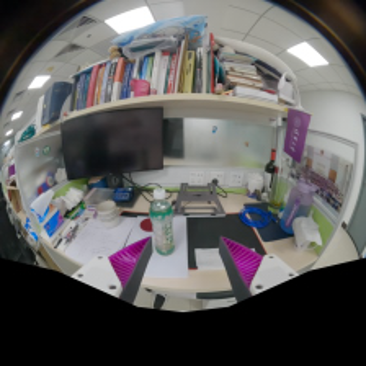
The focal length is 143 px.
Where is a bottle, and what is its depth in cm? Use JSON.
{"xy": [162, 224], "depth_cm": 35.5}
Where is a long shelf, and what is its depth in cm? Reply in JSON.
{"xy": [164, 102], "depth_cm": 49.0}
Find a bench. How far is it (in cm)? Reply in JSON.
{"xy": [206, 280], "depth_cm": 32.1}
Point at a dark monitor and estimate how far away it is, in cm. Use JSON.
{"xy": [111, 141], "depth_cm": 61.1}
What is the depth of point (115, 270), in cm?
8.0
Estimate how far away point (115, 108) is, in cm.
51.0
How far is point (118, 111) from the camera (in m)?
0.560
